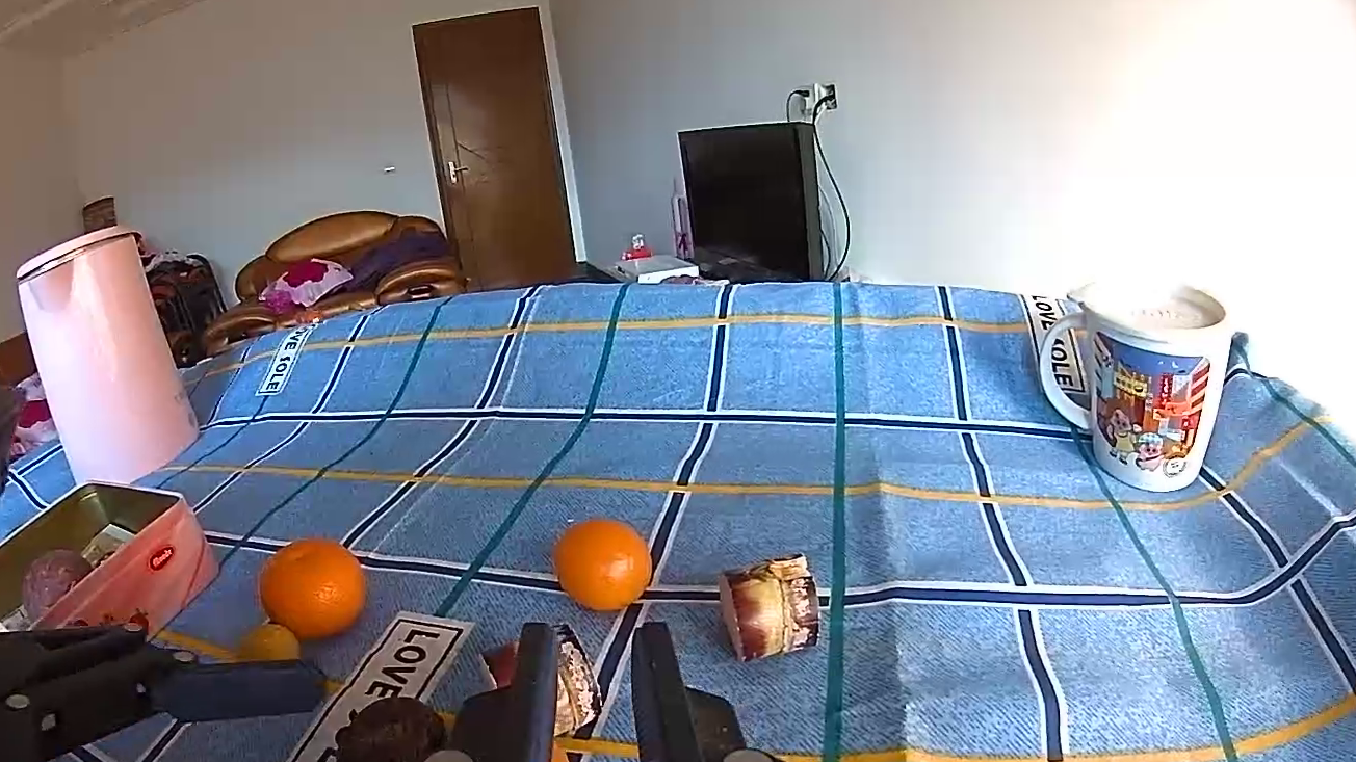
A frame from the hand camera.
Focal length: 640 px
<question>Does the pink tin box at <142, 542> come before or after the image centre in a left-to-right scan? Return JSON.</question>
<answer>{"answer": "before"}</answer>
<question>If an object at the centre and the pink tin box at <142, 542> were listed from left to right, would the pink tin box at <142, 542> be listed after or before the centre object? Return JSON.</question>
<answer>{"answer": "before"}</answer>
